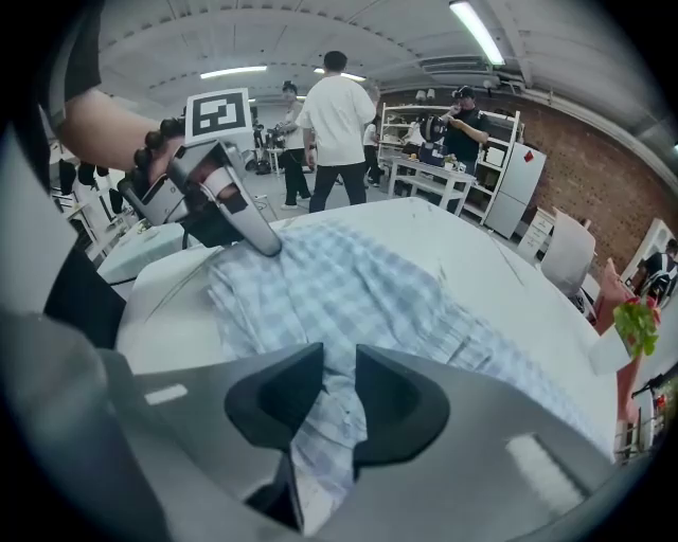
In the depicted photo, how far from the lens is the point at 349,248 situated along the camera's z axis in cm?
20.9

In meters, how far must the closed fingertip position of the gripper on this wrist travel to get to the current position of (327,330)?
0.03

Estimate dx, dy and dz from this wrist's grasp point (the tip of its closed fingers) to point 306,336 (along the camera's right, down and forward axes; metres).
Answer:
(-0.024, 0.006, 0.020)

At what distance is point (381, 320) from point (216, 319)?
0.553 feet

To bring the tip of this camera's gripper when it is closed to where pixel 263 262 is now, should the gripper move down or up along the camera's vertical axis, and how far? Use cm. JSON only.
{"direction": "up", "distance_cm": 5.7}

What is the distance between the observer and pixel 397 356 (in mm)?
80

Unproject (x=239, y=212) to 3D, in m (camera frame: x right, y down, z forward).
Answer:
(-0.097, -0.051, 0.130)

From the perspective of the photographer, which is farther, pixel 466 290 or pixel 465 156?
pixel 465 156

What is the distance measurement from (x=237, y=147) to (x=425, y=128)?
1.75m

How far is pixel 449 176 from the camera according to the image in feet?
3.72

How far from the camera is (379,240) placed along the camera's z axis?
250mm

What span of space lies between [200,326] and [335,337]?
142 mm

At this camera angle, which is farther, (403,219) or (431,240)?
(403,219)

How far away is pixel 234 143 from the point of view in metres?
0.12

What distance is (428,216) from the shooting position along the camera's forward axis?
0.34 metres

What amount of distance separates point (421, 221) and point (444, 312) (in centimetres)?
23.0

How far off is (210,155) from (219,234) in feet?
0.33

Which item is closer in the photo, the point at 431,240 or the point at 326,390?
the point at 326,390

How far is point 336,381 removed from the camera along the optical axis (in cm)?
10.5

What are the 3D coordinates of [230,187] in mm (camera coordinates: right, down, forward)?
(-105, -72, 121)

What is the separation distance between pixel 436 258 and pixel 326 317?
0.615ft

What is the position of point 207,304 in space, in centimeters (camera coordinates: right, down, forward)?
(-15.6, 4.4, 14.7)

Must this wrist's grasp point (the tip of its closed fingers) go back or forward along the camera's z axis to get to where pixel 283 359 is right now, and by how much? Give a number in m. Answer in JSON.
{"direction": "back", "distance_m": 0.030}

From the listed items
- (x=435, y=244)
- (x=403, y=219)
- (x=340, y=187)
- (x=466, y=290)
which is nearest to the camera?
(x=466, y=290)

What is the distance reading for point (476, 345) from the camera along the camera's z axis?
0.393 ft

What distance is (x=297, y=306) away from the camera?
145 millimetres

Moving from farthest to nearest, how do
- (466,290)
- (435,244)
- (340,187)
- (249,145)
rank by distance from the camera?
(340,187), (435,244), (466,290), (249,145)
